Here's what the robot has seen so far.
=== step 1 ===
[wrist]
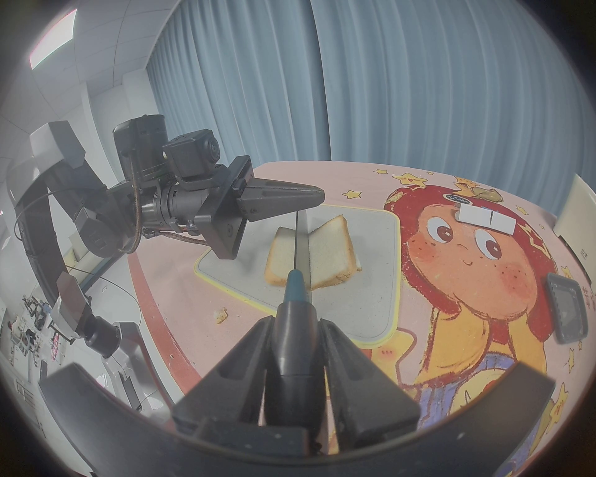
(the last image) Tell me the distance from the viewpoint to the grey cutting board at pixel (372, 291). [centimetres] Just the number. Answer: 14.0
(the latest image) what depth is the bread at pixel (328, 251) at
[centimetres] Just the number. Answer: 16.7
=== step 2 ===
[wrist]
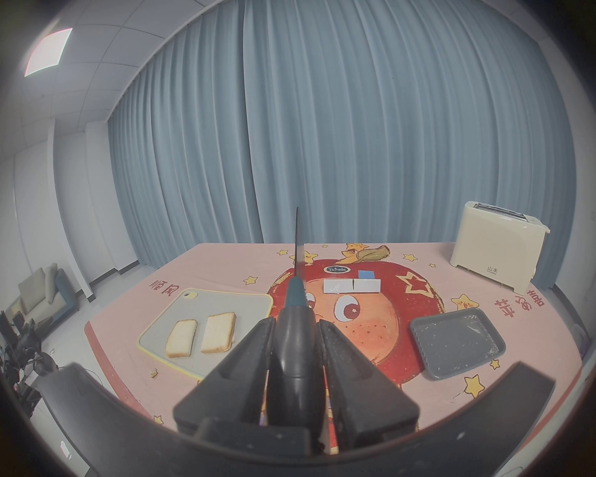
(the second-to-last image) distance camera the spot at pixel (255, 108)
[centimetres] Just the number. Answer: 102.4
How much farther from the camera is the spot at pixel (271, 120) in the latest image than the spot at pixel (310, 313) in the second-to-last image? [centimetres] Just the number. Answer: 79.1
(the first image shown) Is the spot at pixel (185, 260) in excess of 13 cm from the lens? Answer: yes
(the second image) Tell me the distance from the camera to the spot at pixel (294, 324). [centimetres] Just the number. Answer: 6.9
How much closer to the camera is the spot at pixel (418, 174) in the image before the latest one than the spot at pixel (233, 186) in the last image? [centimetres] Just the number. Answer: 75.6
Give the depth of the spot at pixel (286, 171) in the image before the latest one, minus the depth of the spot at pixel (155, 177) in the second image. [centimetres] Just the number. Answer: -84.9
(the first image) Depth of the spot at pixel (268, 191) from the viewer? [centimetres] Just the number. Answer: 13.5
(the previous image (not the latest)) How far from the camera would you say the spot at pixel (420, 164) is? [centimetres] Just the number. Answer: 67.7
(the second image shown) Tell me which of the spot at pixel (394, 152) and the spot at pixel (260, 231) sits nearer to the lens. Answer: spot at pixel (394, 152)
